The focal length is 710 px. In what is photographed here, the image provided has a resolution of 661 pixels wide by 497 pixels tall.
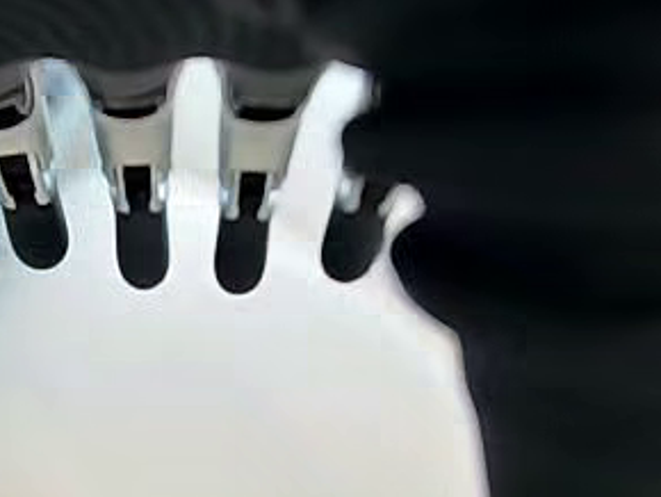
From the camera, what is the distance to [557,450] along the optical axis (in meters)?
0.068

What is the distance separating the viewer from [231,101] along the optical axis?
0.152 meters

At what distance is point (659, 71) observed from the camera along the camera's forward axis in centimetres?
5.3

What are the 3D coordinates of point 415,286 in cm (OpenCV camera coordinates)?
(0.8, 0.4, 7.3)

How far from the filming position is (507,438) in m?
0.072

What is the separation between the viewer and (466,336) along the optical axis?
0.070 metres

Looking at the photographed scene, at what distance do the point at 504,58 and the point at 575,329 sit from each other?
0.072ft

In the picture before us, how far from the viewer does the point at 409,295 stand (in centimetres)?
7.5

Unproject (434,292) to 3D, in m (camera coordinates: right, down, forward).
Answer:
(0.010, 0.005, 0.071)

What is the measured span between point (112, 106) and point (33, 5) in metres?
0.063

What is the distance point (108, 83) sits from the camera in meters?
0.104

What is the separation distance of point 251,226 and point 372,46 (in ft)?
0.385

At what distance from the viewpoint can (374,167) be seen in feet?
0.232

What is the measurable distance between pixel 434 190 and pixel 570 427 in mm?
25

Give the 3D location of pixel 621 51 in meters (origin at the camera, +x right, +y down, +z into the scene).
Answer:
(0.019, -0.012, 0.054)

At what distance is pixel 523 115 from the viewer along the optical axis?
0.059 m
